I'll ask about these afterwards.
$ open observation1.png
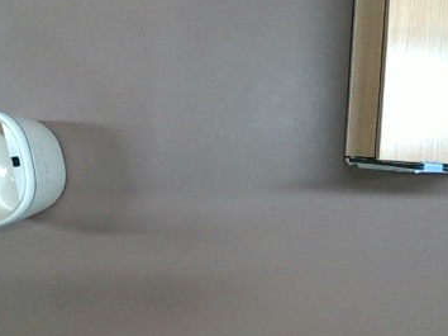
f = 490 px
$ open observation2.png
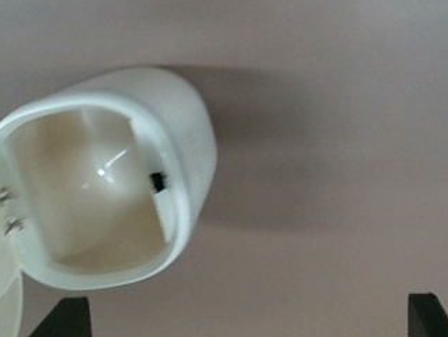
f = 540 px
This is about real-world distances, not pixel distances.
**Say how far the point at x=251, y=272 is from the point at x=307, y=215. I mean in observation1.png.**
0.108 m.

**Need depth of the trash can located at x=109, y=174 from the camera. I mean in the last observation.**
0.442 m.

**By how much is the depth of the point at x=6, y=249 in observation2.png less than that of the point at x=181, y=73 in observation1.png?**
0.284 m.

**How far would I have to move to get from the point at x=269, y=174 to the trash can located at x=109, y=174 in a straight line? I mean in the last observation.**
0.135 m.

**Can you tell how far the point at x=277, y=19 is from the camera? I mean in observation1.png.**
0.641 m.

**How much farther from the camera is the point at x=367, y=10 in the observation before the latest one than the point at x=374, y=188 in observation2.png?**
0.152 m.

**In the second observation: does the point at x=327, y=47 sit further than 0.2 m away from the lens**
Yes.

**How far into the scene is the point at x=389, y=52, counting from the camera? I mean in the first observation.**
0.487 m.

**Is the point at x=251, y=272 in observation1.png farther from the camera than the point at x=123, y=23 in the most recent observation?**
Yes.

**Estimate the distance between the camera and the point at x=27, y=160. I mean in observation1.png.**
0.523 m.

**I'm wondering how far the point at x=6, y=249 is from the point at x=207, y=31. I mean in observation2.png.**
0.218 m.

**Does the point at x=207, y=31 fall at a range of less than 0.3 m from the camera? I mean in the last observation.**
No.

